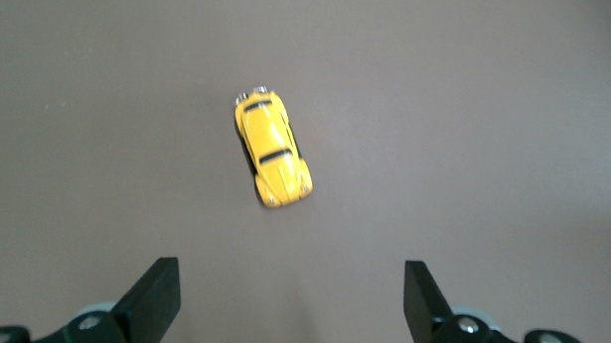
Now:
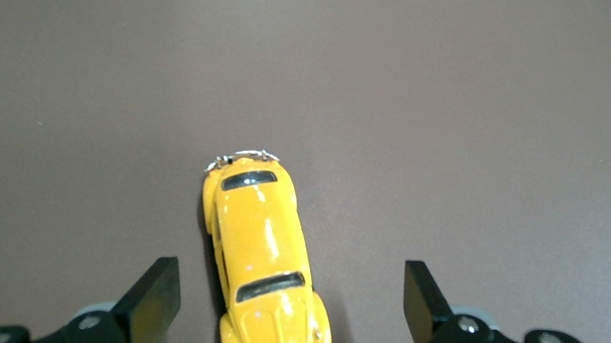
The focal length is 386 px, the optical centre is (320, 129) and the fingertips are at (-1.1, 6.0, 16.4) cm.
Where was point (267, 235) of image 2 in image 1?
[272, 132]
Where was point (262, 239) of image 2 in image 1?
[269, 134]
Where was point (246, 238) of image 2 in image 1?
[261, 134]
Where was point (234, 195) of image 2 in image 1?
[252, 114]
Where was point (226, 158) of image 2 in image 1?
[244, 94]
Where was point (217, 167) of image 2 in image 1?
[240, 101]
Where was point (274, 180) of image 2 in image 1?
[273, 104]
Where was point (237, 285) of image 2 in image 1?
[259, 157]
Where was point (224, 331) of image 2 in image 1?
[257, 180]
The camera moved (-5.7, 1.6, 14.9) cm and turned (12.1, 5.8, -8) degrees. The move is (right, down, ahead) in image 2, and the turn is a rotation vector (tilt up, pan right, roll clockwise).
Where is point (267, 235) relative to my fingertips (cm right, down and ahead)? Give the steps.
Same point in image 1: (272, 132)
Lens distortion: small
Corrected for the turn = (272, 132) rotated by (-12.1, -5.8, 8) degrees = (224, 206)
Shift in x = 224 − 267 = -43 px
Pixels from centre = 224 − 320 = -96 px
Depth = (focal length × move right − pixels from centre × move ahead) ÷ shift = (386 × (-5.7) − (-96) × 14.9) ÷ (-43) = (-2200.2 − (-1430.4)) ÷ (-43) = -769.8 ÷ (-43) = 17.9 cm
Right of the camera = (x − centre x) × depth ÷ focal length = (267 − 320) × 17.9 ÷ 386 = -2.5 cm
Down from the camera = (y − centre y) × depth ÷ focal length = (235 − 129) × 17.9 ÷ 386 = 4.9 cm
Offset = (right, down, depth) − fingertips = (-2.5, 4.9, 17.9) − (-1.1, 6.0, 16.4) = (-1.4, -1.1, 1.5) cm
Is that point where the fingertips would close? no
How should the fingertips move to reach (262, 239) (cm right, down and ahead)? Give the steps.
Same point in image 1: (269, 134)
Lens distortion: small
Corrected for the turn = (269, 134) rotated by (-12.1, -5.8, 8) degrees = (221, 207)
Shift in x = 221 − 262 = -41 px
Pixels from centre = 221 − 320 = -99 px
Depth = (focal length × move right − pixels from centre × move ahead) ÷ shift = (386 × (-5.7) − (-99) × 14.9) ÷ (-41) = (-2200.2 − (-1475.1)) ÷ (-41) = -725.1 ÷ (-41) = 17.7 cm
Right of the camera = (x − centre x) × depth ÷ focal length = (262 − 320) × 17.7 ÷ 386 = -2.7 cm
Down from the camera = (y − centre y) × depth ÷ focal length = (239 − 129) × 17.7 ÷ 386 = 5.0 cm
Offset = (right, down, depth) − fingertips = (-2.7, 5.0, 17.7) − (-1.1, 6.0, 16.4) = (-1.6, -1.0, 1.3) cm
Is that point where the fingertips would close? maybe
